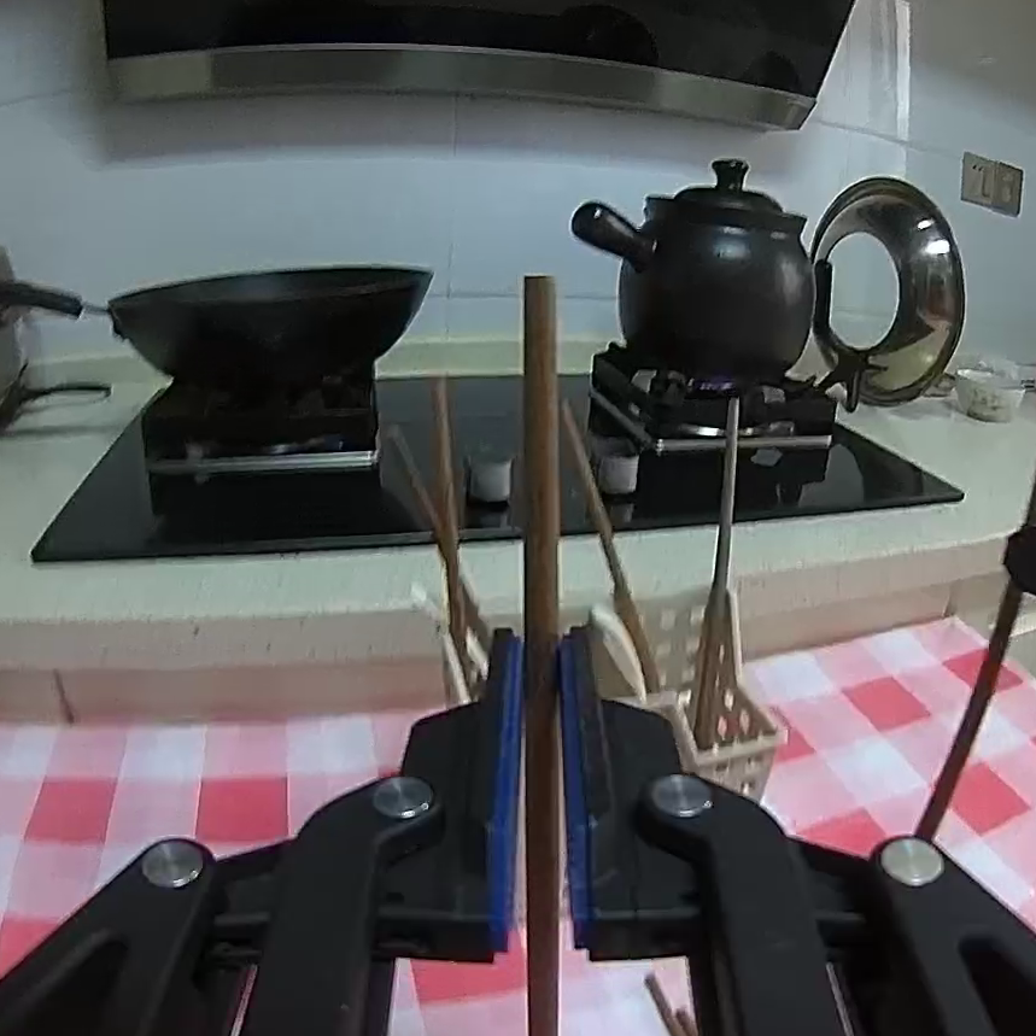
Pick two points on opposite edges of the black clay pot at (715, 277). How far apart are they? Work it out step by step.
Real span ~ 19.3 cm
Opposite edges: (678, 193), (737, 378)
Span in pixels = sqrt((737 - 678)**2 + (378 - 193)**2) = 194 px
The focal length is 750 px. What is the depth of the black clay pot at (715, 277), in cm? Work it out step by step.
Depth = focal length * real span / span in pixels = 750 * 19.3 / 194 = 74.6 cm
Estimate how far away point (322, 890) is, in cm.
6.5
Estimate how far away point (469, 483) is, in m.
0.55
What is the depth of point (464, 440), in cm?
70.2
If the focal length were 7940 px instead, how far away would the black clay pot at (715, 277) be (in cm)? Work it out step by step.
Depth = focal length * real span / span in pixels = 7940 * 19.3 / 194 = 789.9 cm
